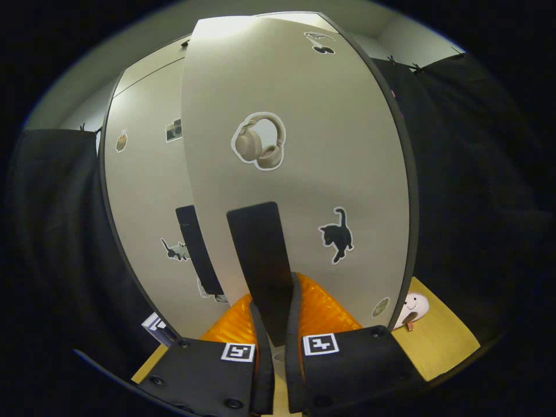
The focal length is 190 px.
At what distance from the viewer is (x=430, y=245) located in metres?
0.30

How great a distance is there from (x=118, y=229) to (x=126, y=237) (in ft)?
0.05

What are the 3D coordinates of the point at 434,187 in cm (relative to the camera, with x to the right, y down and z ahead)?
(32.2, -5.1, 28.0)

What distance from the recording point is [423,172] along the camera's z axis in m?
0.28

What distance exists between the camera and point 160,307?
153 millimetres

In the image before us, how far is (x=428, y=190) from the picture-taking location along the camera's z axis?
28.3 centimetres

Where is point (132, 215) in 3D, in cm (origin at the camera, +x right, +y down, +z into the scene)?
(-14.2, 0.7, 14.0)

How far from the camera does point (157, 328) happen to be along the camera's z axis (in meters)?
0.15

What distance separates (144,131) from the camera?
0.13m

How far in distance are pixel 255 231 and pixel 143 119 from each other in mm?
166

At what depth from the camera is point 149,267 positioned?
0.482 feet

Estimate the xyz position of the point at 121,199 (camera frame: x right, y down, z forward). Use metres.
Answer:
(-0.157, -0.012, 0.138)

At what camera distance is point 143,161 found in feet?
0.44

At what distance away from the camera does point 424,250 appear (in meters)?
0.30
